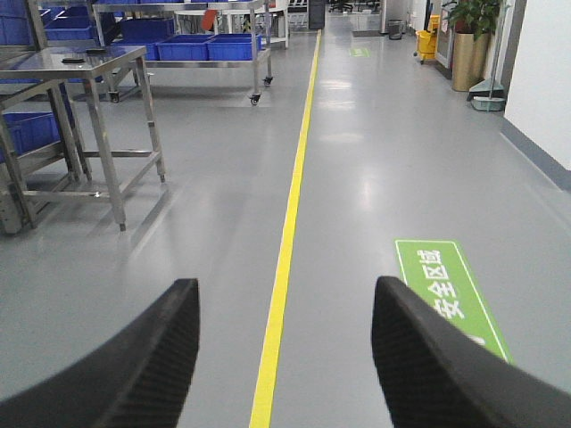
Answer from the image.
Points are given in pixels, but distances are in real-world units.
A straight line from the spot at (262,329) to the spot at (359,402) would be 42.3 cm long.
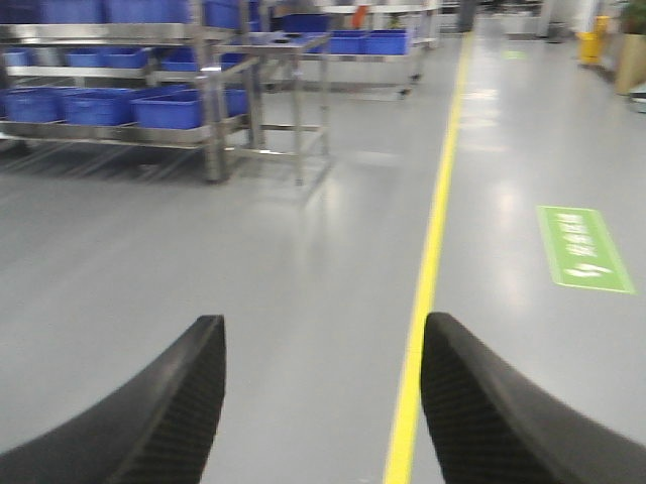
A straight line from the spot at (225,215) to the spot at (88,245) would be 73.7 cm long.
